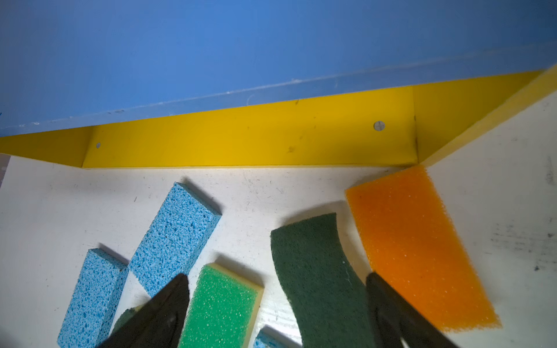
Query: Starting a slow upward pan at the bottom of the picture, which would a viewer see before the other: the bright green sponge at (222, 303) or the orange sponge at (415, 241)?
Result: The bright green sponge.
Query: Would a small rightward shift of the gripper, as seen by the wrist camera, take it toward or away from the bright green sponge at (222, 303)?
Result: Away from.
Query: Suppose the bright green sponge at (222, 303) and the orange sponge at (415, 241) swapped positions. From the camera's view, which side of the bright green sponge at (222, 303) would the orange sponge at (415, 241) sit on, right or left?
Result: Left.
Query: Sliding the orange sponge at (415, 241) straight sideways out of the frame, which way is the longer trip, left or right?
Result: Left.
